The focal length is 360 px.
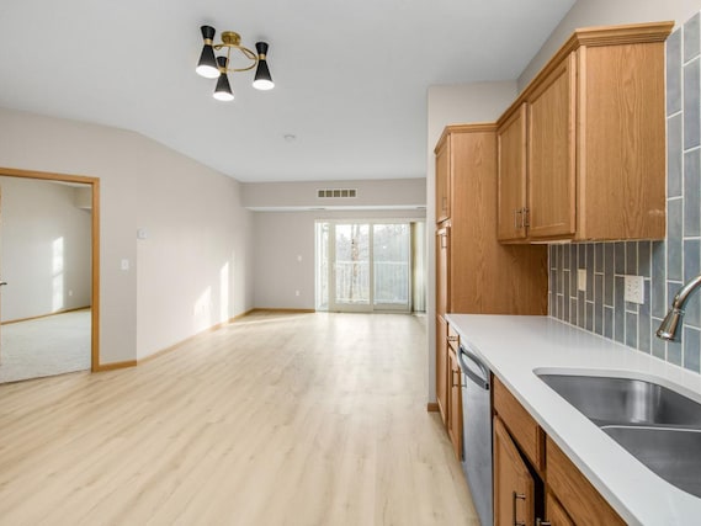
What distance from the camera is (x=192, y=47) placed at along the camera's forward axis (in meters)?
2.37

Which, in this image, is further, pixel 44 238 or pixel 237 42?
pixel 44 238

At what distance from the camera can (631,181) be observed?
4.62 feet

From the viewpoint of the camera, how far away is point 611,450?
31.2 inches

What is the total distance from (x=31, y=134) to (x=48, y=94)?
26.6 inches

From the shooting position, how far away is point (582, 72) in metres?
1.40

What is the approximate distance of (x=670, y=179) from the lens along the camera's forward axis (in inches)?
54.0

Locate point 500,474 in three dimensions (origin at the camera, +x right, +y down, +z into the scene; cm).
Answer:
(54, 76, 134)

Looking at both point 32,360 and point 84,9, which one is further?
point 32,360

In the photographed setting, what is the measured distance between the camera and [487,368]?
59.2 inches

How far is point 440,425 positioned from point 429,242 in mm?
1416

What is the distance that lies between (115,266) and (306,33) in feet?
10.3

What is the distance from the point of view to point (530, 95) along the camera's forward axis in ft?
5.94

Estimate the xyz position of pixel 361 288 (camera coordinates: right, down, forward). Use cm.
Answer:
(22, 55, 775)

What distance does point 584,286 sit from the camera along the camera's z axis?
1.94 metres

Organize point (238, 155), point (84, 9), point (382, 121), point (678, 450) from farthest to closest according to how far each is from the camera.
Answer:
point (238, 155), point (382, 121), point (84, 9), point (678, 450)

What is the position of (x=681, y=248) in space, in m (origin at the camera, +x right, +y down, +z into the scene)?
(1.15, -0.05, 1.32)

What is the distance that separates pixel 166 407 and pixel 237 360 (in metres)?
1.34

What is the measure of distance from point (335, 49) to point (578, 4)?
1388mm

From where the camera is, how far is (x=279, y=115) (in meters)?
3.58

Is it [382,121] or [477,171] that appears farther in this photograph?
[382,121]

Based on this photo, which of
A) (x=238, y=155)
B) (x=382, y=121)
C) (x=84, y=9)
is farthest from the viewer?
(x=238, y=155)

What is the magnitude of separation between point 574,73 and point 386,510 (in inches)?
82.8
